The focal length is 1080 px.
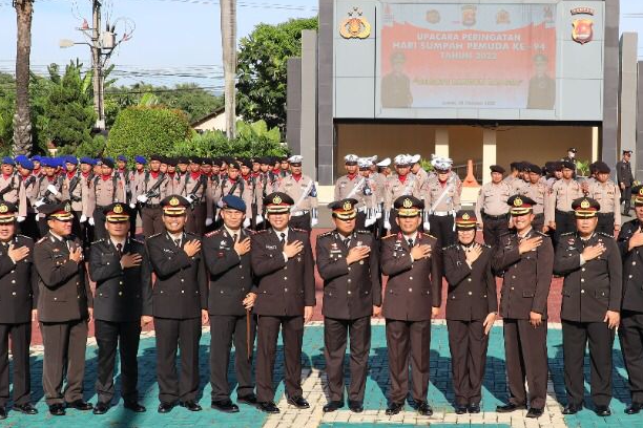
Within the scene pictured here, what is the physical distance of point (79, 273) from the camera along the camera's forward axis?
931 centimetres

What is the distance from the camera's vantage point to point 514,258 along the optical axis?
8983mm

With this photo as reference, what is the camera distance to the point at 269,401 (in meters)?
9.22

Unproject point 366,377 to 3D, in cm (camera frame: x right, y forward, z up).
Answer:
(39, 931, -141)

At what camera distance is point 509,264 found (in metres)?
9.02

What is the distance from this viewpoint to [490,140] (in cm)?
3659

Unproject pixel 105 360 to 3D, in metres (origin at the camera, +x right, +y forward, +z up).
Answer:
(-1.79, 9.28, -1.23)

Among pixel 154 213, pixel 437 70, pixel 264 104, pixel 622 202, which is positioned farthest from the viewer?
pixel 264 104

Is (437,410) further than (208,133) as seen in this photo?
No

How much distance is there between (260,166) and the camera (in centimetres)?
2223

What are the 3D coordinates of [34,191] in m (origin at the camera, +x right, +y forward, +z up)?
(-5.08, 19.91, 0.40)

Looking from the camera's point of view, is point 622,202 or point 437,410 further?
point 622,202

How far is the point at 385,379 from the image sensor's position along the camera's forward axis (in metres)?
10.4

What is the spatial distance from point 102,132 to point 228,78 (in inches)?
553

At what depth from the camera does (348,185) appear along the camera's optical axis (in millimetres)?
18647

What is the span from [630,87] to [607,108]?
4.07 feet

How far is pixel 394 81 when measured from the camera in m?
31.5

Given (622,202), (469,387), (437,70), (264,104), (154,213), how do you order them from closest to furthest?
1. (469,387)
2. (154,213)
3. (622,202)
4. (437,70)
5. (264,104)

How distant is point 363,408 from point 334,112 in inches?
900

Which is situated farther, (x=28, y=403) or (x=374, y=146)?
(x=374, y=146)

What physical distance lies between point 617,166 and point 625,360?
19.3 metres

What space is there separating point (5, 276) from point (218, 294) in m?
1.71

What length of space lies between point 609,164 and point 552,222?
13.5 meters
